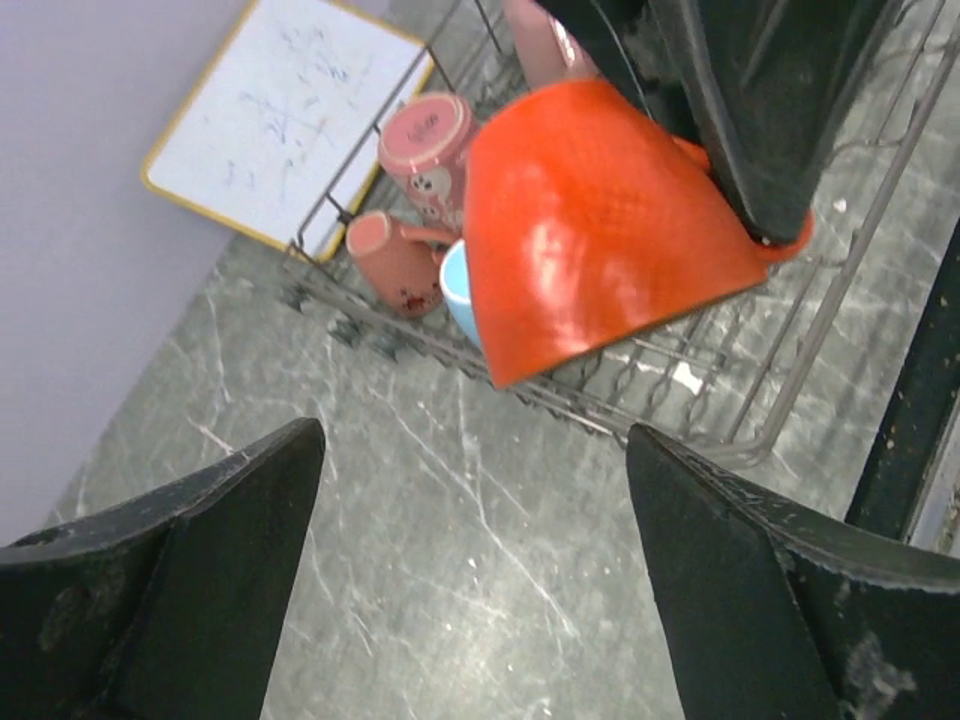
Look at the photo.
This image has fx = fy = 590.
Q1. Where should a robot be, right or left of the rack near column 714, row 378, to pull it away from the side edge of the picture it's nearest?
A1. left

Q2. After spinning the image half a turn, is the rack near column 714, row 378 on the left-hand side?
A2. yes

